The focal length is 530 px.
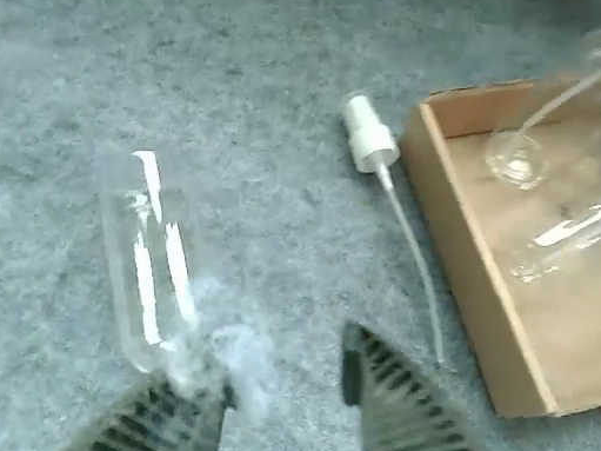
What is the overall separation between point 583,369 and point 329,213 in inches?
5.70

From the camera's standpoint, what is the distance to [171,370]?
0.106m

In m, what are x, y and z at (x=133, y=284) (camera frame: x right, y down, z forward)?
(-0.078, 0.027, 0.245)

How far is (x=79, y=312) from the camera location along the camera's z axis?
0.237 metres

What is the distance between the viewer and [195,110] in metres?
0.282

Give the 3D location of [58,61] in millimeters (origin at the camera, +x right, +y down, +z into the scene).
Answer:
(-127, -86, 280)

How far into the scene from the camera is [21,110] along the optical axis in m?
0.267

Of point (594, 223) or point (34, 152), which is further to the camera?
point (594, 223)

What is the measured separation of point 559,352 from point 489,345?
0.046m

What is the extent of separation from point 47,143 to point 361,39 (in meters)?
0.183

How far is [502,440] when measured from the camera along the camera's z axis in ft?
0.803

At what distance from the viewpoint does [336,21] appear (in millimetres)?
318

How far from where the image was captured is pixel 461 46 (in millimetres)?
325

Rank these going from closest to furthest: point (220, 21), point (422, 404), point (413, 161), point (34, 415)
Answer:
point (422, 404), point (34, 415), point (413, 161), point (220, 21)

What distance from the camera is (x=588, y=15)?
1.151ft

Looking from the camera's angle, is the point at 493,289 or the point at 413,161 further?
the point at 413,161

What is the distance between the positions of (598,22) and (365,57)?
0.536ft
